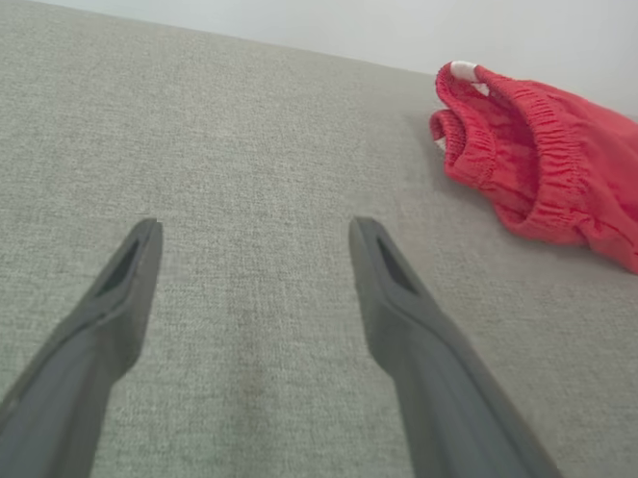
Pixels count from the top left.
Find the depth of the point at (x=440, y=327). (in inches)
I'd estimate 3.1 inches.
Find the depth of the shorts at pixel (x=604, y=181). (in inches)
I'd estimate 10.1 inches.
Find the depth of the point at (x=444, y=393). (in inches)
I'd estimate 2.8 inches.
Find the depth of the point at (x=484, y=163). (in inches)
I'd estimate 10.2 inches.
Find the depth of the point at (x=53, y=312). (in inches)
I'd estimate 5.9 inches.
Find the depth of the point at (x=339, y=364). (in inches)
I'd estimate 6.9 inches.
